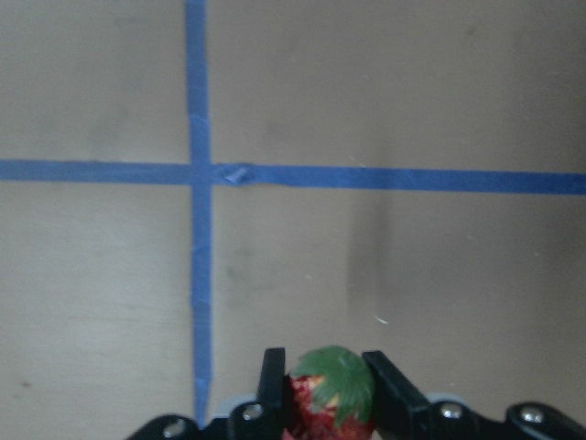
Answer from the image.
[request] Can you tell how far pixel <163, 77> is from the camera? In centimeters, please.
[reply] 19.8 cm
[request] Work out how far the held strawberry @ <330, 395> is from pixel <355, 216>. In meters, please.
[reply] 0.097 m
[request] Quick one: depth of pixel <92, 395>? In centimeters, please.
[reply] 21.6 cm
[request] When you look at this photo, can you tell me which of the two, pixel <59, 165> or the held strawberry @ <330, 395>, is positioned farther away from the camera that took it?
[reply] Pixel <59, 165>
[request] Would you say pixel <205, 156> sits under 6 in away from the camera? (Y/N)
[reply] N
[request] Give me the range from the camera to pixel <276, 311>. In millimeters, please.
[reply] 208 mm
